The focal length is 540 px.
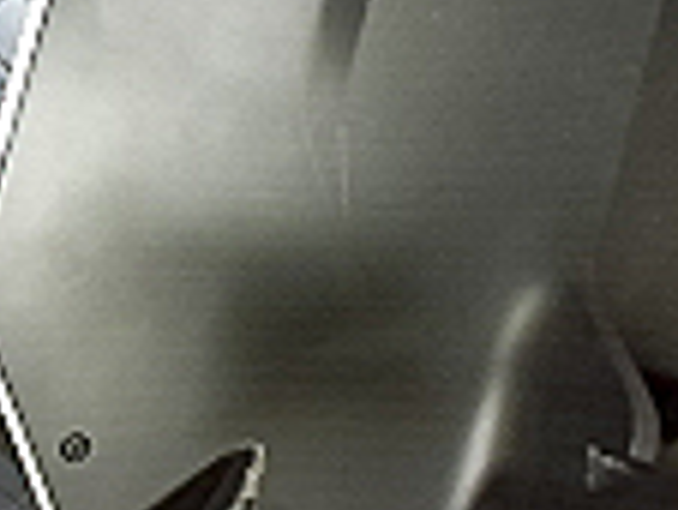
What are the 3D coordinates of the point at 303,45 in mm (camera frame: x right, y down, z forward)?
(-13, -73, 188)

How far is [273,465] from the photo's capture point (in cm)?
19.1

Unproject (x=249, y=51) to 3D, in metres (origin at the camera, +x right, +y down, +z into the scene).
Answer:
(-0.031, -0.070, 0.183)

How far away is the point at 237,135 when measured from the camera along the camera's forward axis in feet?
0.603

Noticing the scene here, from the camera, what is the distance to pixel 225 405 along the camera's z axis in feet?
0.609

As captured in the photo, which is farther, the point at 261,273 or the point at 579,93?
the point at 579,93

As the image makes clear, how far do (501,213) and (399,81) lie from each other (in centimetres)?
6.5

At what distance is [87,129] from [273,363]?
99mm

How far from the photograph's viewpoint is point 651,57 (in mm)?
277

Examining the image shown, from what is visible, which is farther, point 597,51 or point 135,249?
point 597,51

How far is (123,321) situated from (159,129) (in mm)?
65

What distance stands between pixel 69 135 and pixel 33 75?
0.82 inches

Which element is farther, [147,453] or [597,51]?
[597,51]

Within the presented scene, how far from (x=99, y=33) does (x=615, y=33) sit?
0.199 metres

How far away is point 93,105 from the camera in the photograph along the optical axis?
17.0cm

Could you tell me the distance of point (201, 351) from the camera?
18.3cm

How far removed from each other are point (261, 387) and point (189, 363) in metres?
0.027

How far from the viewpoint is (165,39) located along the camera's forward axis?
17.5 cm

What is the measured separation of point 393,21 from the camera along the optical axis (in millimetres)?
198

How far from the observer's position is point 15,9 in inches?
16.23

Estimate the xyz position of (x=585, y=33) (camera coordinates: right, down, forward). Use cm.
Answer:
(10.0, -9.0, 22.1)
